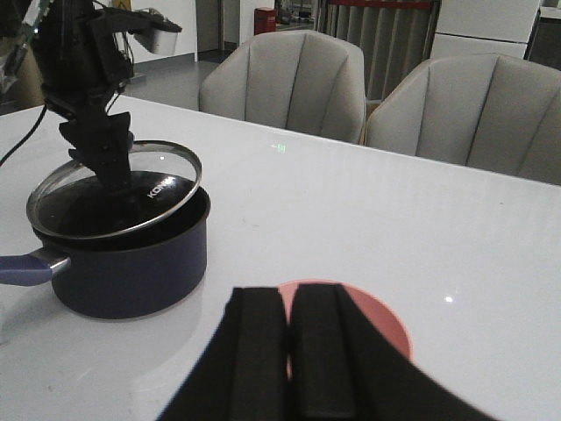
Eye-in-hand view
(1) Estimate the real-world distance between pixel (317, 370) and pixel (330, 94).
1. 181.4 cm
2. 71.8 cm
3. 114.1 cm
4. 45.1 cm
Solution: 3
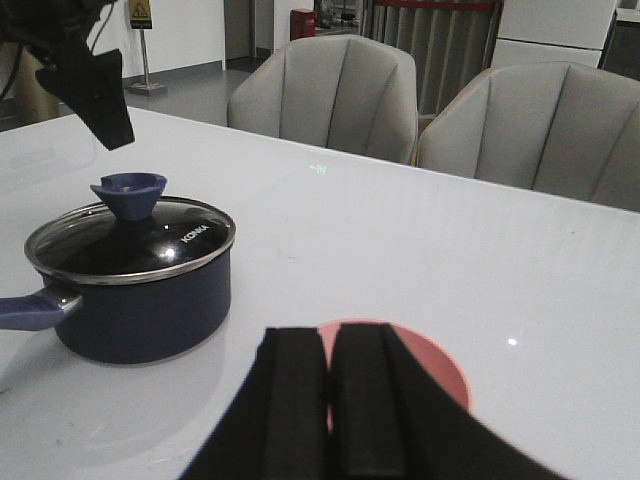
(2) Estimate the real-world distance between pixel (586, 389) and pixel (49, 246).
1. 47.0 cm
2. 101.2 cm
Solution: 1
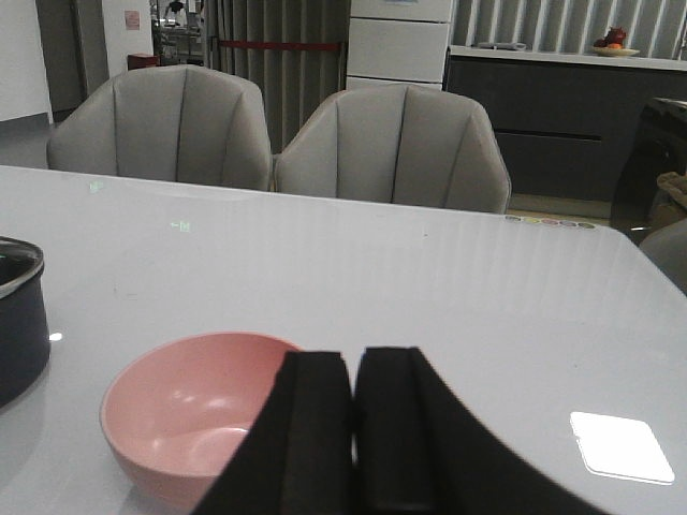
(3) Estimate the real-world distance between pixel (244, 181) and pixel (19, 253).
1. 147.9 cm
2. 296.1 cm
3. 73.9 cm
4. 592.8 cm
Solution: 3
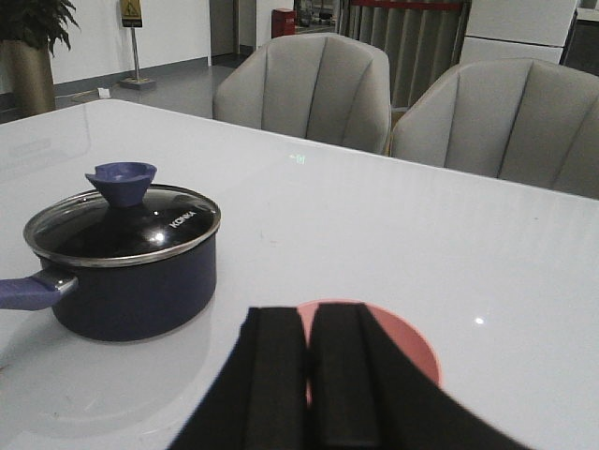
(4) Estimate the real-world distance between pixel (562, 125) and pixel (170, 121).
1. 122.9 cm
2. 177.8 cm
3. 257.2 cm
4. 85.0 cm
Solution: 4
